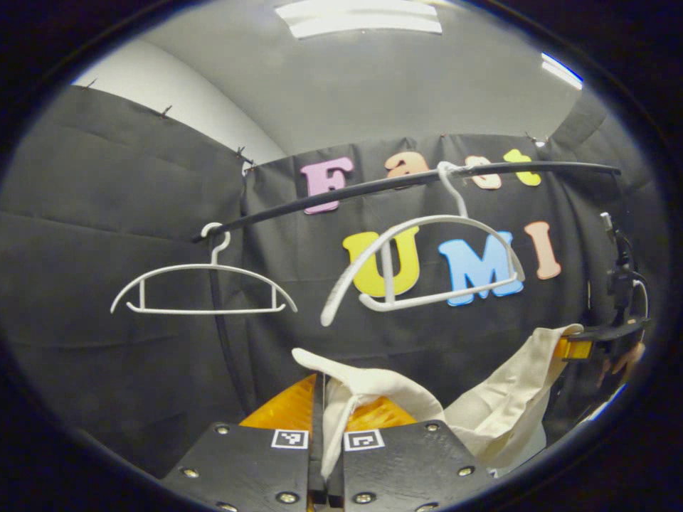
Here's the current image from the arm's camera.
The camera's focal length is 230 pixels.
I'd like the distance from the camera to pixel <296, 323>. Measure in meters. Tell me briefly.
Maybe 0.95 m.
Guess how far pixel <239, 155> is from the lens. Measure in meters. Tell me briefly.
1.35 m, roughly.
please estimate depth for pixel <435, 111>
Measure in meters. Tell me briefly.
Depth: 1.97 m.
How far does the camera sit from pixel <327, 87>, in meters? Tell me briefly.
Roughly 1.75 m.
